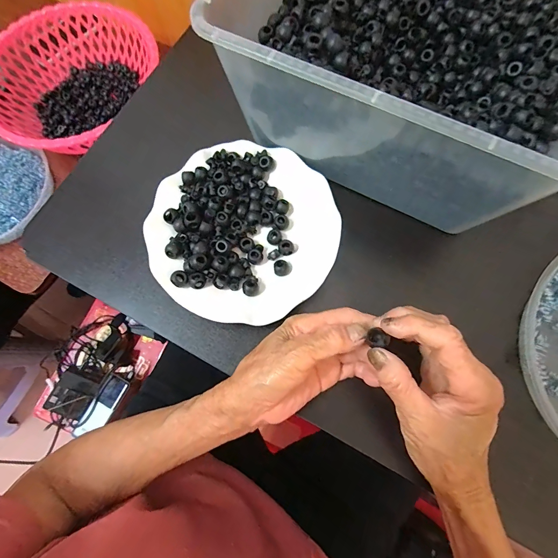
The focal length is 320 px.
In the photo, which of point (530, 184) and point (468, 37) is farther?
point (468, 37)

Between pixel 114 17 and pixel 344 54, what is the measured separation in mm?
591

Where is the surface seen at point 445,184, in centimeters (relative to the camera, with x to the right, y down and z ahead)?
(13.5, -7.7, 26.0)

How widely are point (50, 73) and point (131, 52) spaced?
17.7cm

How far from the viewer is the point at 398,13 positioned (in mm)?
319

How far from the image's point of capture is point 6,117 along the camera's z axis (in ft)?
1.889

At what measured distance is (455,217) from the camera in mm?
298

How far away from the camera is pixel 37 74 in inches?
24.82

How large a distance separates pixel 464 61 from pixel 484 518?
1.279 feet

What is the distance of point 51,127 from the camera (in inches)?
24.07

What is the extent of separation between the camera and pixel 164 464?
28.0cm

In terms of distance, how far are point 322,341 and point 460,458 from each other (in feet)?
0.373

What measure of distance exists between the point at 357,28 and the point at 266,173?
16.0 centimetres

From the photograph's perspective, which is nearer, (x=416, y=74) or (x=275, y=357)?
(x=275, y=357)

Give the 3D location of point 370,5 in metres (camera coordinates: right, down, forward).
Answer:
(0.089, -0.266, 0.313)

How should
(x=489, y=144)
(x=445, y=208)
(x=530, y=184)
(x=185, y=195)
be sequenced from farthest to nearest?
(x=185, y=195)
(x=445, y=208)
(x=530, y=184)
(x=489, y=144)

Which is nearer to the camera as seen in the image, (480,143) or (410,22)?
(480,143)

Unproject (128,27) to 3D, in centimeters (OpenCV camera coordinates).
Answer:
(-27.7, -46.2, 59.0)

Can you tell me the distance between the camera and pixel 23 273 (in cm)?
56.1

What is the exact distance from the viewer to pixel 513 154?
0.190 meters

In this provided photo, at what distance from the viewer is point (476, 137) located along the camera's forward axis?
192mm

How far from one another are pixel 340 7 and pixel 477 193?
207 millimetres

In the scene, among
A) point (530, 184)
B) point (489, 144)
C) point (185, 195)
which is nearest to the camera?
point (489, 144)
